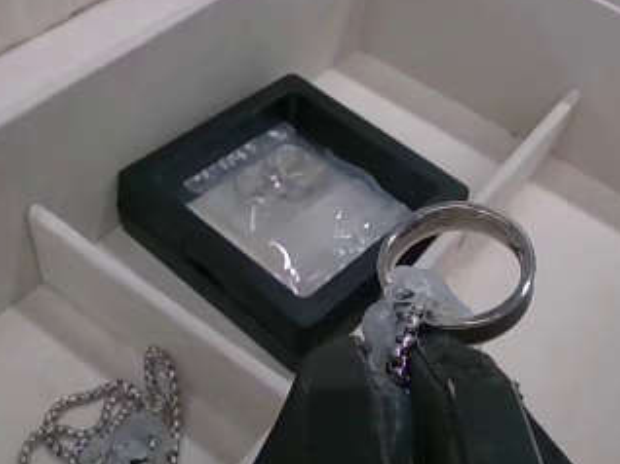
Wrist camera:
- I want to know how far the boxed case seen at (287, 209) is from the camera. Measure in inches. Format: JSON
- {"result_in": 8.6}
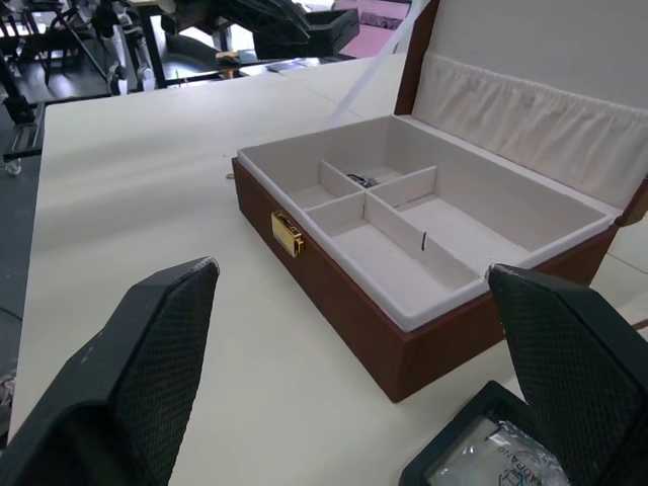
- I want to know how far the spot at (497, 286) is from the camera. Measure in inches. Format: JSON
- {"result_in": 3.8}
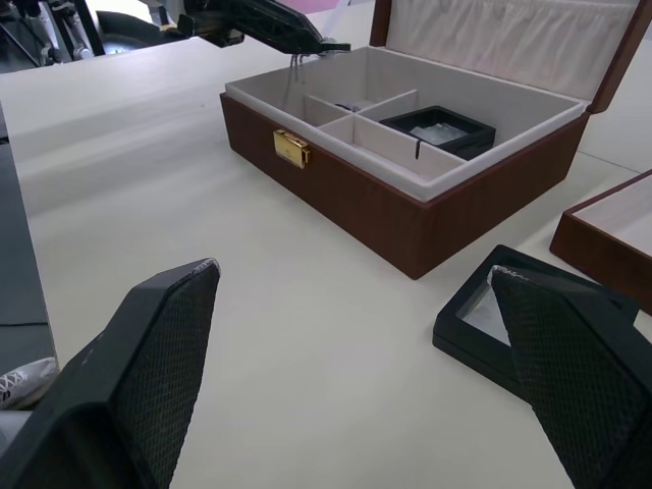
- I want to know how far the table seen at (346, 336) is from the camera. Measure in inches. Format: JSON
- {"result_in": 7.8}
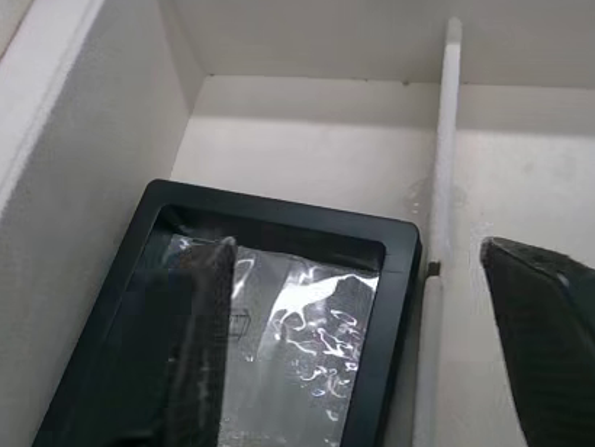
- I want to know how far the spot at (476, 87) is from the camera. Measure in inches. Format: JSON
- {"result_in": 6.2}
